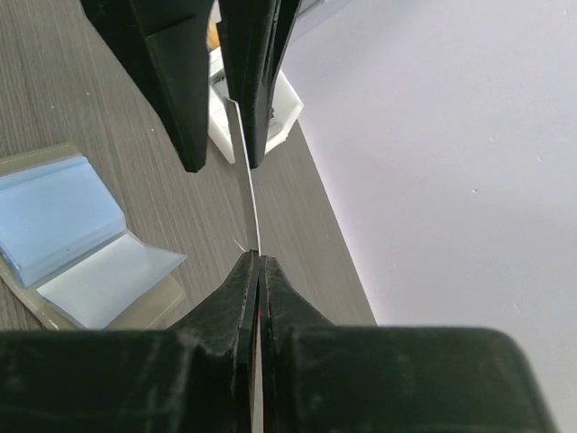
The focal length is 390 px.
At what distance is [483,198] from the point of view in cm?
64.5

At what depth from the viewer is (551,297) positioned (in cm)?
59.8

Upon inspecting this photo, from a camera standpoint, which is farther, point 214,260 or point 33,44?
point 214,260

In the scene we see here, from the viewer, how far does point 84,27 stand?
0.376 m

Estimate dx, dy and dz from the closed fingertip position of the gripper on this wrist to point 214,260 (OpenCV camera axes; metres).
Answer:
(-0.066, 0.028, 0.255)

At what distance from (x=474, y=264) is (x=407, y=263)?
105mm

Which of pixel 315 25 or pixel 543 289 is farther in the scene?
pixel 315 25

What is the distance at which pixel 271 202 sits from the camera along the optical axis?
563 millimetres

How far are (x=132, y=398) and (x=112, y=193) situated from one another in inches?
12.94

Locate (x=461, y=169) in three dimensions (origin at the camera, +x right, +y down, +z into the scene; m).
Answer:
(0.285, -0.079, 0.663)

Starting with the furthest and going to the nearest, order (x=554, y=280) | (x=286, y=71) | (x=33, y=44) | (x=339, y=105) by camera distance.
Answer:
(x=286, y=71)
(x=339, y=105)
(x=554, y=280)
(x=33, y=44)

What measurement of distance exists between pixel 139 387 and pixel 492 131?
71.4 centimetres

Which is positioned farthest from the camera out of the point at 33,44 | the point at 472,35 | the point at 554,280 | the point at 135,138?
the point at 472,35

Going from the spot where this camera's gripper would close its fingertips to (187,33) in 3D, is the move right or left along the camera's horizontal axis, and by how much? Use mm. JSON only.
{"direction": "left", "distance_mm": 28}

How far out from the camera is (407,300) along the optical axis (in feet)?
2.291

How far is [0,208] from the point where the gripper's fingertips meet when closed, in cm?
19.1

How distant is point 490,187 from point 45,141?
2.035ft

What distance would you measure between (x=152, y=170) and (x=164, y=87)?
246 mm

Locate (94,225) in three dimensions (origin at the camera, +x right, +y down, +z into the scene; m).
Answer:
(-0.147, 0.007, 0.285)

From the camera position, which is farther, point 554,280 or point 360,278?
point 360,278

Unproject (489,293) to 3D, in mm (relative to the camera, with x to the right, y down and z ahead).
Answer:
(319, 123, 638)

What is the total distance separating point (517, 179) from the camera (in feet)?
2.044

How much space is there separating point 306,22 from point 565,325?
2.330ft

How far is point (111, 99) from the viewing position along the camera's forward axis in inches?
14.52

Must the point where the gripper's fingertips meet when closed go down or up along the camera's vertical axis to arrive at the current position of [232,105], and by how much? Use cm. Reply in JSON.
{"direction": "up", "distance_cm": 6.1}

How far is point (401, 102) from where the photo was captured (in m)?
0.713

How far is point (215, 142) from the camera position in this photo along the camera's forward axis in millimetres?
476
